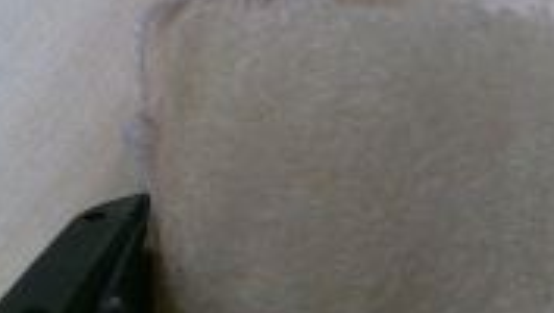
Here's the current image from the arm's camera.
The cream fuzzy roll at (367, 198) is how far from the camera? Answer: 0.072 meters
Under 0.031 meters from the camera, the surface at (436, 192)? (Y/N) Answer: N
Measure the surface at (270, 267) to the cream fuzzy roll at (367, 198), straight line. Answer: 0.013 meters
